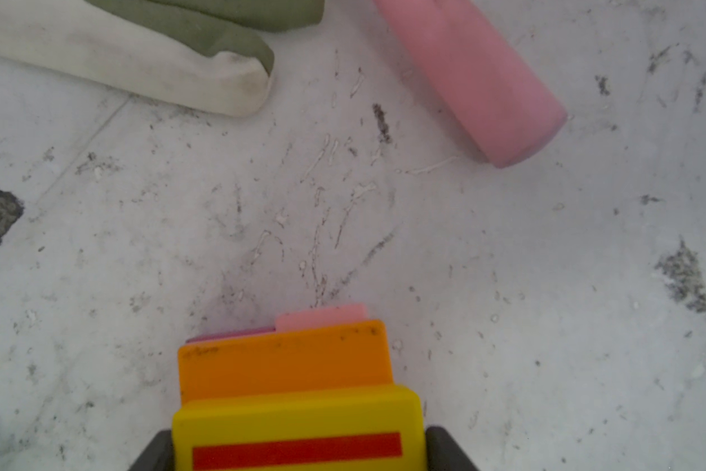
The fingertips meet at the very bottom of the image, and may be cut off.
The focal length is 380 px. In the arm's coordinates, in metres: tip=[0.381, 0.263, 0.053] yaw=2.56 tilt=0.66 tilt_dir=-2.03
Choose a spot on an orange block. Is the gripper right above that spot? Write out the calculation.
Orange block: at (284, 364)
Going straight down, the gripper lands at: (295, 447)
Gap right in the picture ≈ -0.004 m
Gap up in the picture ≈ 0.017 m
Picture right, in the arm's axes = (cos(yaw), sin(yaw)) = (cos(2.56), sin(2.56)) = (-0.836, 0.549)
Picture up, in the arm's axes = (-sin(yaw), cos(yaw)) = (-0.549, -0.836)
Move = gap right × picture right + gap up × picture up = -0.004 × (-0.836, 0.549) + 0.017 × (-0.549, -0.836) = (-0.006, -0.016) m
New position = tip + move = (0.381, 0.263) + (-0.006, -0.016) = (0.375, 0.247) m
Distance to move = √((-0.006)² + (-0.016)²) = 0.017 m
Lined up (within 0.02 m)? 0.017 < 0.02, so yes
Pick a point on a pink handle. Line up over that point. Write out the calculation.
Pink handle: at (444, 31)
Going straight down, the gripper lands at: (295, 447)
Gap right in the picture ≈ 0.046 m
Gap up in the picture ≈ 0.110 m
Picture right, in the arm's axes = (cos(yaw), sin(yaw)) = (cos(2.56), sin(2.56)) = (-0.836, 0.549)
Picture up, in the arm's axes = (-sin(yaw), cos(yaw)) = (-0.549, -0.836)
Move = gap right × picture right + gap up × picture up = 0.046 × (-0.836, 0.549) + 0.110 × (-0.549, -0.836) = (-0.099, -0.067) m
New position = tip + move = (0.381, 0.263) + (-0.099, -0.067) = (0.282, 0.196) m
Distance to move = √((-0.099)² + (-0.067)²) = 0.120 m
Lined up already (within 0.02 m)? 0.120 ≥ 0.02, so no
